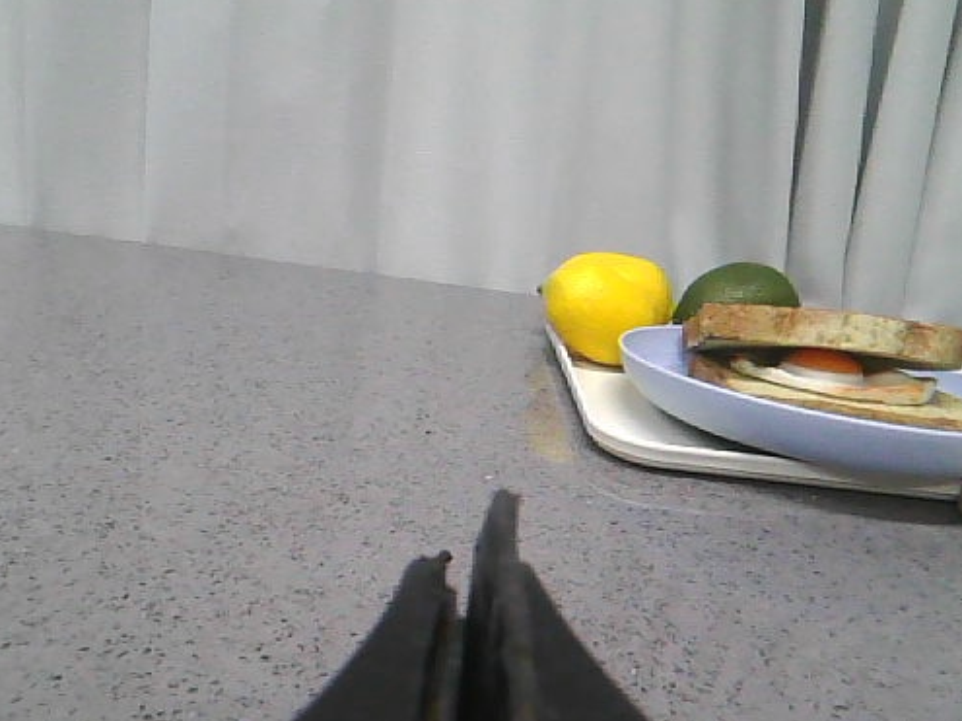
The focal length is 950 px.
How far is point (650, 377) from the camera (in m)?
0.473
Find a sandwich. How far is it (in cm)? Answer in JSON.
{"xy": [817, 358], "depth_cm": 49.4}
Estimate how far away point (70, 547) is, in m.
0.317
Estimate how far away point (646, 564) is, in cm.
35.9
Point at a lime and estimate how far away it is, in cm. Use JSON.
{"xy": [743, 280], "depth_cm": 63.8}
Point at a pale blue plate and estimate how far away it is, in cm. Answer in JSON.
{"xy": [848, 444], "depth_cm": 41.8}
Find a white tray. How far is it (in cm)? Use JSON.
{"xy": [605, 391], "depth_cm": 55.7}
